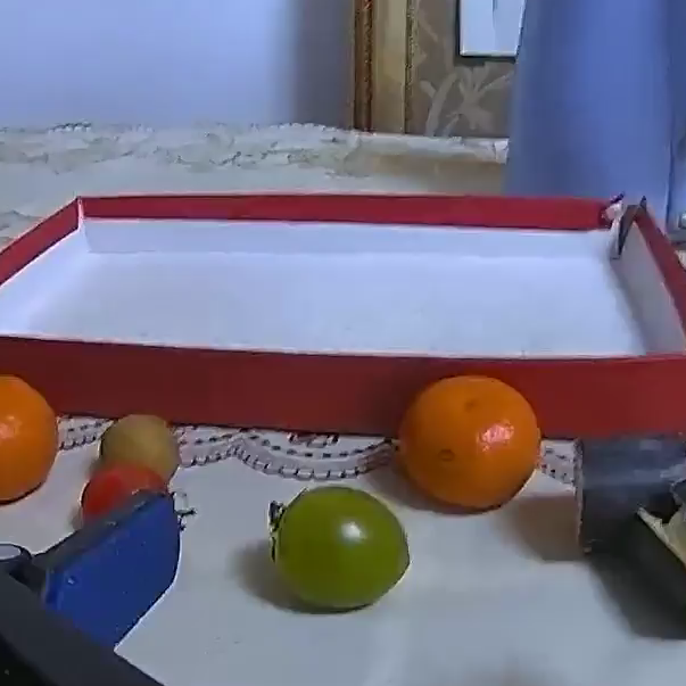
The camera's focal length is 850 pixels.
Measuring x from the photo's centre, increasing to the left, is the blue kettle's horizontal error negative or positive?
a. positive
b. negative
b

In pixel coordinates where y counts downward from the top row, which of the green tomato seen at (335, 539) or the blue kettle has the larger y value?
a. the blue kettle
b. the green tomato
b

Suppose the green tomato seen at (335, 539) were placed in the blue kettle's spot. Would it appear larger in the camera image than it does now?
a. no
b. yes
a

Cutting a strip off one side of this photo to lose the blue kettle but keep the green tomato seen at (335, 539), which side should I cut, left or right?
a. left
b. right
b

